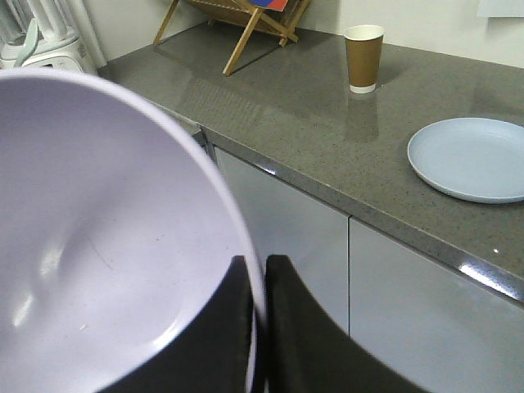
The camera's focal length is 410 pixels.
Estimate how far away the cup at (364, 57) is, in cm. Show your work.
Actual size ≈ 14.8 cm
Edge pixels: (364, 24), (364, 92)
Size in pixels = 92 - 24 = 68 px
Distance from the camera = focal length · actual size / size in pixels = 410 · 14.8 / 68 = 89.2 cm
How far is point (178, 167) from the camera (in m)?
0.14
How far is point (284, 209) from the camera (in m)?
0.87
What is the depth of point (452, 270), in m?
0.60
